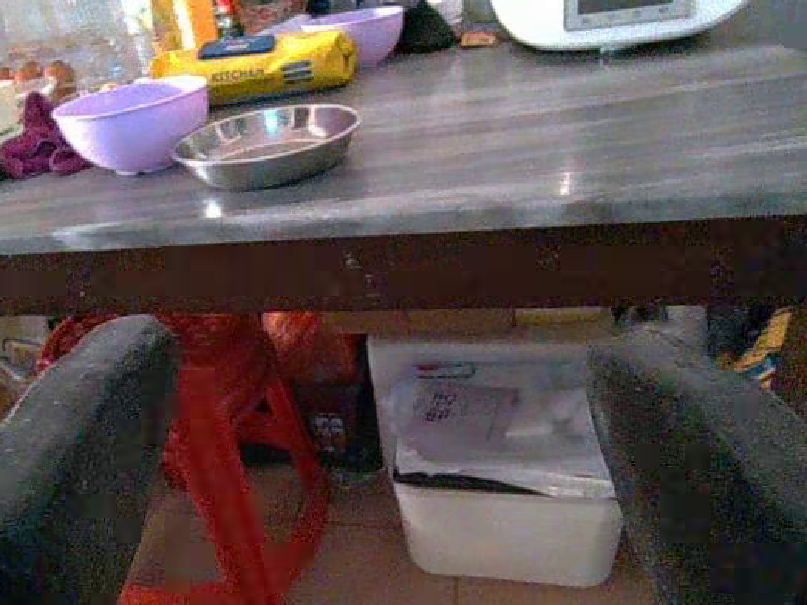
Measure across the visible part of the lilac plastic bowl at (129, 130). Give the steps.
Actual size ≈ 12.4 cm
Edges: (71, 145), (208, 110)
Apparent size = √((208 - 71)² + (145 - 110)²) = 141 px
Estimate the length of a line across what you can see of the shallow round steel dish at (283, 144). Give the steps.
Actual size ≈ 13.2 cm
Edges: (186, 165), (355, 129)
Apparent size = √((355 - 186)² + (165 - 129)²) = 173 px
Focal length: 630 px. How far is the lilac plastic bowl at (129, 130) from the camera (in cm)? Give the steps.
Depth = focal length · actual size / apparent size = 630 · 12.4 / 141 = 55.4 cm
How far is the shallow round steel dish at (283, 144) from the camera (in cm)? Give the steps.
Depth = focal length · actual size / apparent size = 630 · 13.2 / 173 = 48.1 cm
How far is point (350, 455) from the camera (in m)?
1.206
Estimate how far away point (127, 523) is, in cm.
8.1
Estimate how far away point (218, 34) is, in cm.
90.7
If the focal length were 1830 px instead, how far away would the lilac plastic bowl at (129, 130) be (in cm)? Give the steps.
Depth = focal length · actual size / apparent size = 1830 · 12.4 / 141 = 160.9 cm
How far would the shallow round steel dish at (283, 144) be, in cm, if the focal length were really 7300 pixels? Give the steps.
Depth = focal length · actual size / apparent size = 7300 · 13.2 / 173 = 557.0 cm
